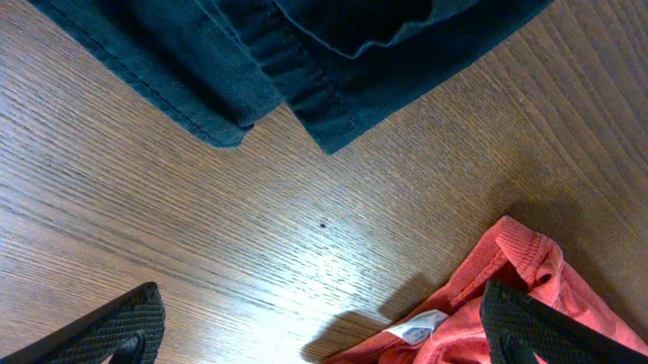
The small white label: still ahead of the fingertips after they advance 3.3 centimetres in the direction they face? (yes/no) yes
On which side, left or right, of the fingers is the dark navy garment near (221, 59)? left
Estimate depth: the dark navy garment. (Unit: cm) 9 centimetres
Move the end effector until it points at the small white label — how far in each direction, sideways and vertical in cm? right 6 centimetres, down 10 centimetres
